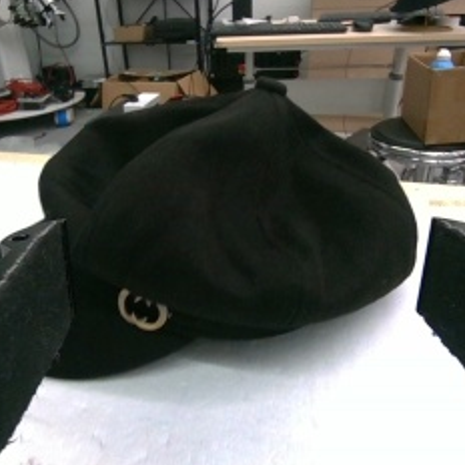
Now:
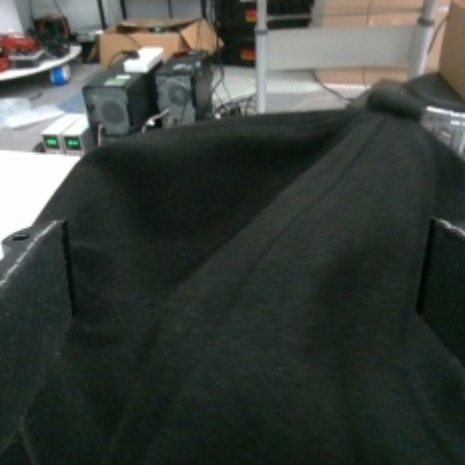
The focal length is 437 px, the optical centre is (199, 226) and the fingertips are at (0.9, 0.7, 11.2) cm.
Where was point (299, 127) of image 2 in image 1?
[215, 102]
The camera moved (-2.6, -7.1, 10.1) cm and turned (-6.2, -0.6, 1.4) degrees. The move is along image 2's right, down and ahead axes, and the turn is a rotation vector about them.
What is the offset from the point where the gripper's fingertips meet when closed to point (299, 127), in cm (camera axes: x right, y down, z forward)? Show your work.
Match in image 1: (215, 102)
Lens distortion: small
Corrected for the turn = (215, 102) rotated by (6.2, 0.6, -1.4) degrees = (217, 49)
Shift in x = 217 − 299 = -82 px
Pixels from centre = 217 − 199 = 18 px
Depth = (focal length × move right − pixels from centre × move ahead) ÷ shift = (437 × (-2.6) − 18 × 10.1) ÷ (-82) = (-1136.2 − 181.8) ÷ (-82) = -1318 ÷ (-82) = 16.1 cm
Right of the camera = (x − centre x) × depth ÷ focal length = (299 − 199) × 16.1 ÷ 437 = 3.7 cm
Down from the camera = (y − centre y) × depth ÷ focal length = (127 − 226) × 16.1 ÷ 437 = -3.6 cm
Offset = (right, down, depth) − fingertips = (3.7, -3.6, 16.1) − (0.9, 0.7, 11.2) = (2.8, -4.3, 4.9) cm
Between the fingers? no
